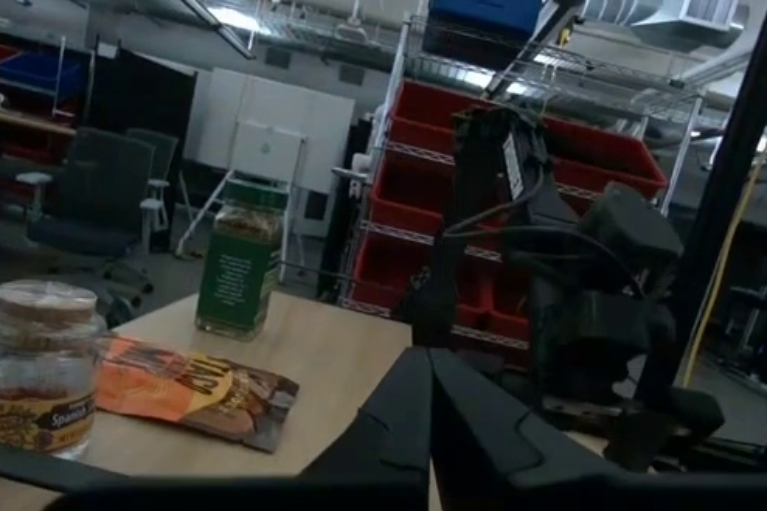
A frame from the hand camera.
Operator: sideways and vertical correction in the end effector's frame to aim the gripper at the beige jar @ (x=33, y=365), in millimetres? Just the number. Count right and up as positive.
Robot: (-132, -30)
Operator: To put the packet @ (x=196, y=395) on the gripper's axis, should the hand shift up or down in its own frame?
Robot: down
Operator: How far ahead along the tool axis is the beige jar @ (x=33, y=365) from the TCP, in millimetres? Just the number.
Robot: 56
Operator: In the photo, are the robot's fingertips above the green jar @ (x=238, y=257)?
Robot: No
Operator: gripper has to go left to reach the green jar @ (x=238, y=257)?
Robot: Yes
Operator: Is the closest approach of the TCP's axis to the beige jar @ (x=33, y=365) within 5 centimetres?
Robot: No
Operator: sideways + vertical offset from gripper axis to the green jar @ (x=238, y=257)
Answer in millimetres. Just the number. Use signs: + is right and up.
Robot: (-116, -49)
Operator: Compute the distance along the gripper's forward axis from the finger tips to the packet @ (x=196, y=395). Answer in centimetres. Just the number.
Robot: 12.0
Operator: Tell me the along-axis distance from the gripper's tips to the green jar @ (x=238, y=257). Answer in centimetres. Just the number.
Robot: 25.2
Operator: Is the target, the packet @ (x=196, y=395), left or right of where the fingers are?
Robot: left
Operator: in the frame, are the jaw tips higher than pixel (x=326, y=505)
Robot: Yes
